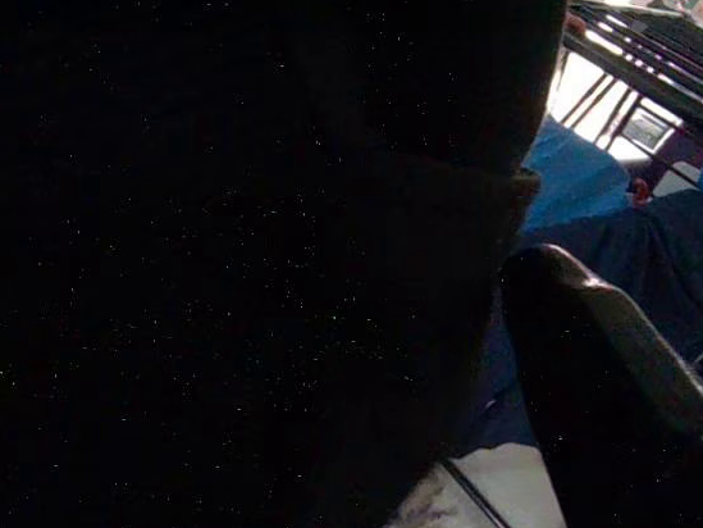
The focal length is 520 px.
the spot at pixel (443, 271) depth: 8 centimetres.
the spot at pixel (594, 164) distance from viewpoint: 55 centimetres.
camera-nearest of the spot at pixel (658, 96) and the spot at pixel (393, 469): The spot at pixel (393, 469).
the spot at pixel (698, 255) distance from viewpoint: 47 centimetres.
